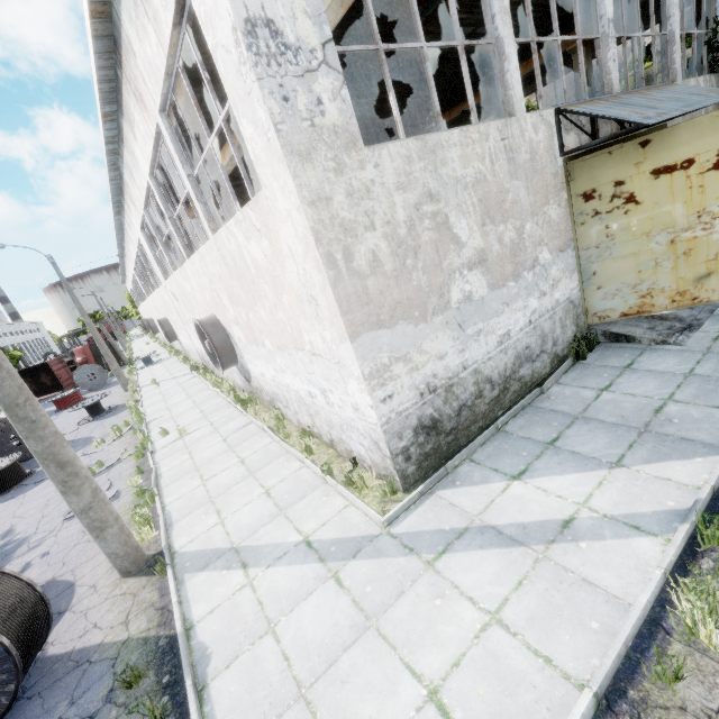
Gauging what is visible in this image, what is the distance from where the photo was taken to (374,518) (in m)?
5.85

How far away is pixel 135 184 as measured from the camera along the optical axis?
44.4ft

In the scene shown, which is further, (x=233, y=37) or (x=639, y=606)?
(x=233, y=37)

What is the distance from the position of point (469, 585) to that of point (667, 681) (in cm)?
187

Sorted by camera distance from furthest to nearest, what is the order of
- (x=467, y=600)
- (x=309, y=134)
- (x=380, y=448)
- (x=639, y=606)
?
(x=380, y=448) > (x=309, y=134) > (x=467, y=600) > (x=639, y=606)

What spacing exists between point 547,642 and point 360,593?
224cm

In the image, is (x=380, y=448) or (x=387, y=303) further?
(x=380, y=448)

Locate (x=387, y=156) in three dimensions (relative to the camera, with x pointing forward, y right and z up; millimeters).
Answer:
(5395, 413, 3043)

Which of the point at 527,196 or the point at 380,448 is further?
the point at 527,196

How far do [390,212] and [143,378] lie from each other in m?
26.4

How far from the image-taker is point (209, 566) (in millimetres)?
6176

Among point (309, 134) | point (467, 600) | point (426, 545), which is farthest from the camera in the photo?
point (426, 545)

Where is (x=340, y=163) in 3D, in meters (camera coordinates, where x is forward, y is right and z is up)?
(5.00, -0.26, 2.72)

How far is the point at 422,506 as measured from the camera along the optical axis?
231 inches

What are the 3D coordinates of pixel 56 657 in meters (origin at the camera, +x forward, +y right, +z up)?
(5.45, -4.59, -4.52)

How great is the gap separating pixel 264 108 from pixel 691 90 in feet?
37.4

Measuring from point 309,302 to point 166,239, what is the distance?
11.5 meters

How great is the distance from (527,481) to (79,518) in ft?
24.7

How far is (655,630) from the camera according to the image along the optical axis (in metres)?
3.44

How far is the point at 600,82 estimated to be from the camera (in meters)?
8.84

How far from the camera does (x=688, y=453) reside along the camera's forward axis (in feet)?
16.9

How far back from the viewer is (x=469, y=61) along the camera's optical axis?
16406 millimetres

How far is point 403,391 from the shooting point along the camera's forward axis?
19.7 ft
